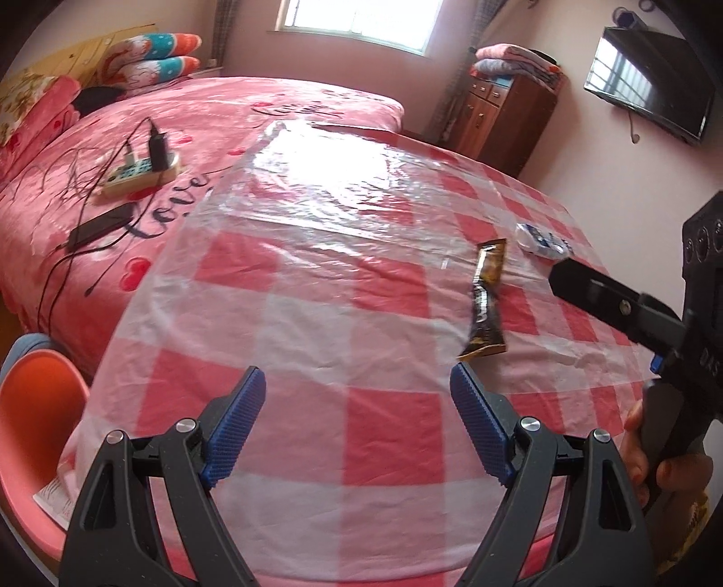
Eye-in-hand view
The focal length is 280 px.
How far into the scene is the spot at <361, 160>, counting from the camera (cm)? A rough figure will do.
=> approximately 35 centimetres
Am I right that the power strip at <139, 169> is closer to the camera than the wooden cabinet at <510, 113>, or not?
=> yes
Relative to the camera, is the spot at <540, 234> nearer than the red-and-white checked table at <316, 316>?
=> no
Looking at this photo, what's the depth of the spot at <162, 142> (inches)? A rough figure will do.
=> approximately 14 inches
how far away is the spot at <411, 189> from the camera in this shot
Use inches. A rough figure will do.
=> approximately 13 inches
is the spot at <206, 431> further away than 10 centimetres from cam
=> no
